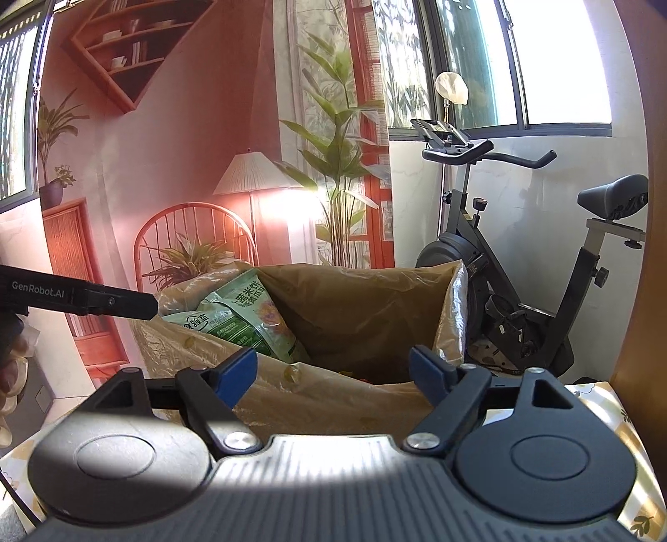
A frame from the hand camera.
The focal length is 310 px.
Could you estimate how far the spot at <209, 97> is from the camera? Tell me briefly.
From the viewpoint of this photo, the spot at <209, 97> is 778 mm away.
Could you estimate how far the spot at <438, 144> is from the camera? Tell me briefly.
From the viewpoint of this photo, the spot at <438, 144> is 1037 mm away.
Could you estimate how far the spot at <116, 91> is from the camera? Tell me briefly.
From the viewpoint of this photo, the spot at <116, 91> is 662 mm away.
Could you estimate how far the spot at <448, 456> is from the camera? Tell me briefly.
From the viewpoint of this photo, the spot at <448, 456> is 53 mm away.
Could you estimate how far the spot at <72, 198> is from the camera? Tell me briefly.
From the viewpoint of this photo, the spot at <72, 198> is 703 mm away.
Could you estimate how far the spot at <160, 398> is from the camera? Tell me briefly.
From the viewpoint of this photo, the spot at <160, 398> is 79 mm away.
